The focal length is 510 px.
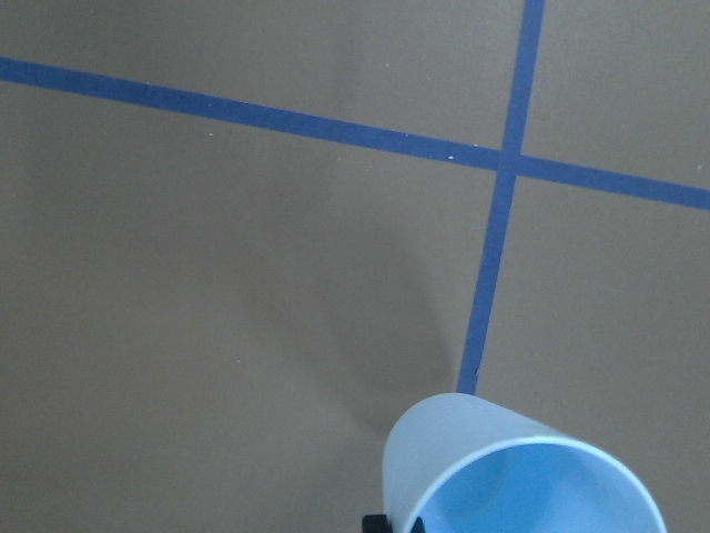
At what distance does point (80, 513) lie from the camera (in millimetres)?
245

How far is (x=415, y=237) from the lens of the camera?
24.9 centimetres

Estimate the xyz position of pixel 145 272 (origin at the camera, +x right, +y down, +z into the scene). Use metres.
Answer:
(-0.097, 0.002, 0.239)

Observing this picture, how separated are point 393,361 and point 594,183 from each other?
132 mm

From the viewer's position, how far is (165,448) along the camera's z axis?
0.808 feet

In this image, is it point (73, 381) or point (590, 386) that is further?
point (590, 386)

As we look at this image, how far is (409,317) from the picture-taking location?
252 mm

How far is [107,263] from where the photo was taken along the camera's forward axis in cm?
23.7

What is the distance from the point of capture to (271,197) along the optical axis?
241 millimetres

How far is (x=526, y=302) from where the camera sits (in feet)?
0.84

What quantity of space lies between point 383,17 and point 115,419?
0.742 ft

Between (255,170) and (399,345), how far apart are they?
10.9cm

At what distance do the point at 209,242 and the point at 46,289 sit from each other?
7.7 cm

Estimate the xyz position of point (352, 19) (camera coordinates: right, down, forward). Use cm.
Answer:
(-0.1, -11.5, 23.8)

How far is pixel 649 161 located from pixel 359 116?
0.15 metres

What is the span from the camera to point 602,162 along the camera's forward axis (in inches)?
10.00

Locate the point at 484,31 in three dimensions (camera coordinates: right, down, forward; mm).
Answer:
(61, -112, 243)

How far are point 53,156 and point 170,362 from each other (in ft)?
0.35

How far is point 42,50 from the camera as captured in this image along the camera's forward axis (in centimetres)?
22.7

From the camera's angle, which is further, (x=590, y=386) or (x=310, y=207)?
(x=590, y=386)

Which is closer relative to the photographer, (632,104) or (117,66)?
(117,66)
